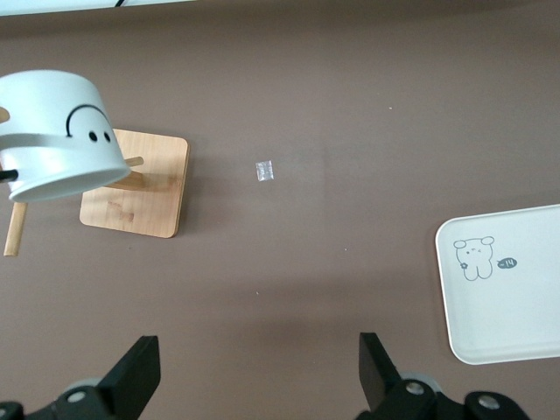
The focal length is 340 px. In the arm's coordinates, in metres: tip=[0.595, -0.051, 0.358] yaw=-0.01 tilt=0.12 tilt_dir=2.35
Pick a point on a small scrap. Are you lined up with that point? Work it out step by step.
Small scrap: pixel (263, 171)
Where the gripper would land: (296, 252)
Gap right in the picture ≈ -0.049 m
Gap up in the picture ≈ 0.128 m
Picture right, in the arm's axes = (cos(yaw), sin(yaw)) = (cos(-0.01), sin(-0.01)) = (1.000, -0.010)
Picture up, in the arm's axes = (-sin(yaw), cos(yaw)) = (0.010, 1.000)
Move = gap right × picture right + gap up × picture up = -0.049 × (1.000, -0.010) + 0.128 × (0.010, 1.000) = (-0.048, 0.128) m
New position = tip + move = (0.595, -0.051) + (-0.048, 0.128) = (0.547, 0.077) m
Distance to move = √((-0.048)² + 0.128²) = 0.137 m
Lined up (within 0.02 m)? 0.137 ≥ 0.02, so no
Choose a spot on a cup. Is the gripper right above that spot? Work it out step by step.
Cup: pixel (61, 131)
Where the gripper would land: (296, 252)
Gap right in the picture ≈ -0.167 m
Gap up in the picture ≈ 0.128 m
Picture right, in the arm's axes = (cos(yaw), sin(yaw)) = (cos(-0.01), sin(-0.01)) = (1.000, -0.010)
Picture up, in the arm's axes = (-sin(yaw), cos(yaw)) = (0.010, 1.000)
Move = gap right × picture right + gap up × picture up = -0.167 × (1.000, -0.010) + 0.128 × (0.010, 1.000) = (-0.166, 0.130) m
New position = tip + move = (0.595, -0.051) + (-0.166, 0.130) = (0.429, 0.079) m
Distance to move = √((-0.166)² + 0.130²) = 0.211 m
Lined up (within 0.02 m)? 0.211 ≥ 0.02, so no
